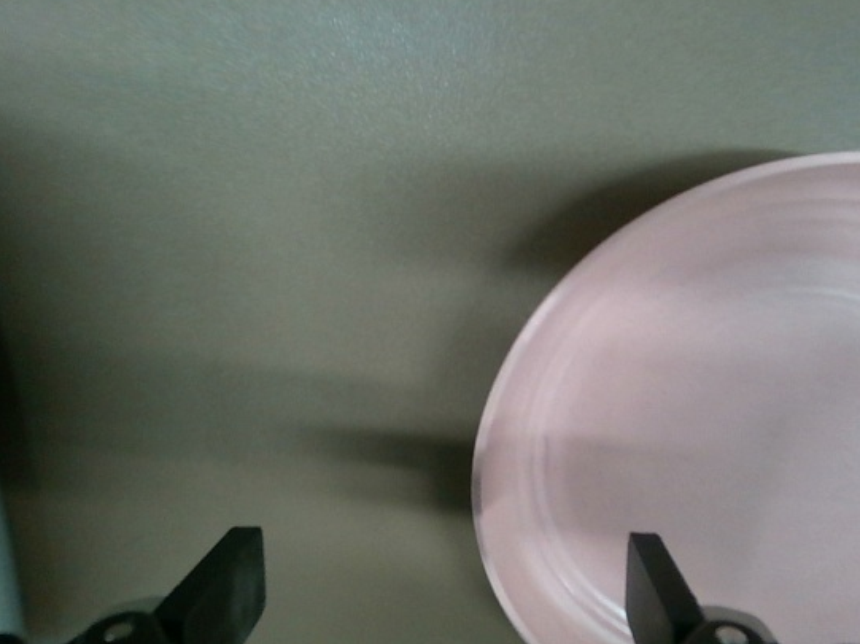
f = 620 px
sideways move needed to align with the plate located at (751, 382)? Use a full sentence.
Laterally, the plate located at (751, 382) lies away from the gripper tips by 9.7cm to the right.

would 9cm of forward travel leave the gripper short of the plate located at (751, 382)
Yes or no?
no

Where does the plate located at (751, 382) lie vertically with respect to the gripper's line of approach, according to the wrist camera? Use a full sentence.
On the wrist cam picture, the plate located at (751, 382) is away from where the fingers aim, vertically, by 4.3cm up.

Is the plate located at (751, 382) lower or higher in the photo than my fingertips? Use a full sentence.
In the photo, the plate located at (751, 382) appears higher than the fingertips.

